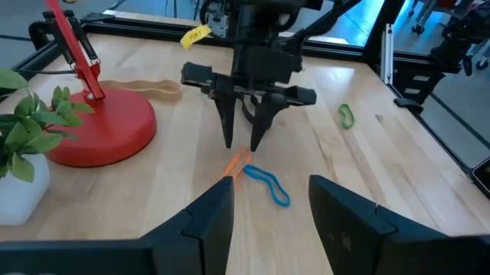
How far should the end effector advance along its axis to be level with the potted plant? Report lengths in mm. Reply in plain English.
Depth-wise, along the approach, the potted plant lies in front of the fingers by 83mm.
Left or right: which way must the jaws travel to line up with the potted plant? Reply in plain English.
Relative to the gripper, the potted plant is on the left.
